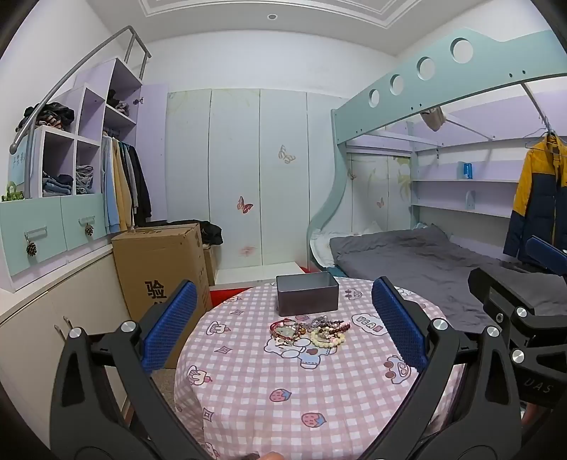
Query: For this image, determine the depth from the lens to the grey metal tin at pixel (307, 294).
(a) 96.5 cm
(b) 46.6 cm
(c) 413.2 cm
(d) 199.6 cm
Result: (b) 46.6 cm
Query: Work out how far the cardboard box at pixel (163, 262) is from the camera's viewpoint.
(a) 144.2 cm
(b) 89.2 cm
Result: (b) 89.2 cm
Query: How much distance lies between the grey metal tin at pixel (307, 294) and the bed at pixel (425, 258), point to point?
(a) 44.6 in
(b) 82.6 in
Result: (a) 44.6 in
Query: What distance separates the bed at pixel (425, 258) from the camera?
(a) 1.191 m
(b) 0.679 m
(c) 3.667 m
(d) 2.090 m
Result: (a) 1.191 m
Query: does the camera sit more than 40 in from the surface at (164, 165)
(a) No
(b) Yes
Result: (b) Yes
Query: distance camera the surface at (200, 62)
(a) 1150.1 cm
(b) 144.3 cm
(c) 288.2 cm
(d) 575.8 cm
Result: (b) 144.3 cm
